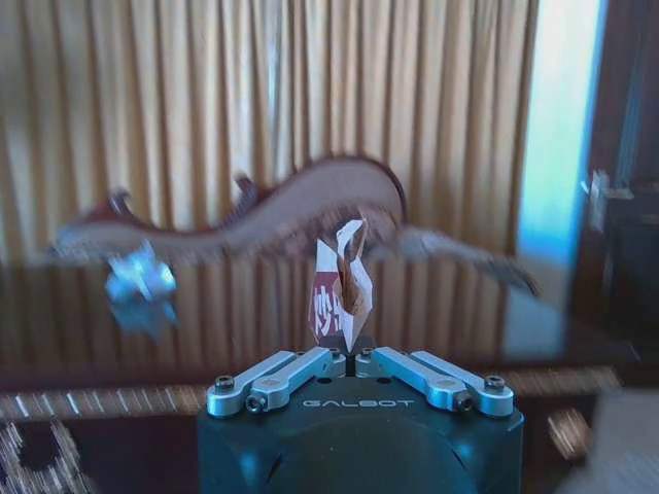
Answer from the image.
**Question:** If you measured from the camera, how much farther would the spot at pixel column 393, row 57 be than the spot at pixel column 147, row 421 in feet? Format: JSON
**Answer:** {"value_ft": 6.8}

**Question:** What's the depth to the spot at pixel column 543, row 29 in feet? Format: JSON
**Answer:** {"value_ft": 6.8}

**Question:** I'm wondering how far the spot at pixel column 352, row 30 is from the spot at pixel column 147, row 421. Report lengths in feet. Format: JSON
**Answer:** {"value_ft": 8.3}

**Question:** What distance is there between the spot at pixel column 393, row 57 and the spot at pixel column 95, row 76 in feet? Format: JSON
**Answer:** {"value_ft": 5.7}

